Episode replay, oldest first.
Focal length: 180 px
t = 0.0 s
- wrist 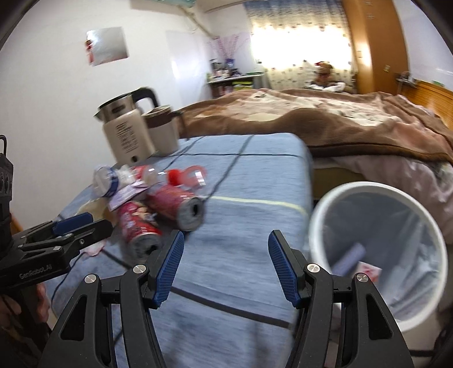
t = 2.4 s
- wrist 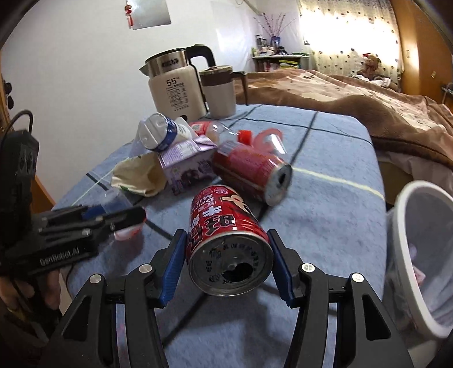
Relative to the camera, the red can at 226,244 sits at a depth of 3.5 inches.
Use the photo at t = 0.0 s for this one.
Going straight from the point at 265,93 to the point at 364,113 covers 39.4 inches.
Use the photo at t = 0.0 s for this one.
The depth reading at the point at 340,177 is 20.1 inches.
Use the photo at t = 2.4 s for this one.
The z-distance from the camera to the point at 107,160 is 14.9 inches.
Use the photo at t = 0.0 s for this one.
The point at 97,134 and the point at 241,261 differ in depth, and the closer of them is the point at 241,261.
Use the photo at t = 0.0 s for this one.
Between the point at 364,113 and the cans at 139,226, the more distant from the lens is the point at 364,113.
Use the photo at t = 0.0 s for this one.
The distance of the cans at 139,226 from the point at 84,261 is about 5.8 inches.
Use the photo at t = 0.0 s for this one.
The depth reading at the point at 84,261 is 7.7 inches.
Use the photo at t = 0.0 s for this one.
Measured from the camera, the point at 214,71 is 92.8 inches away.
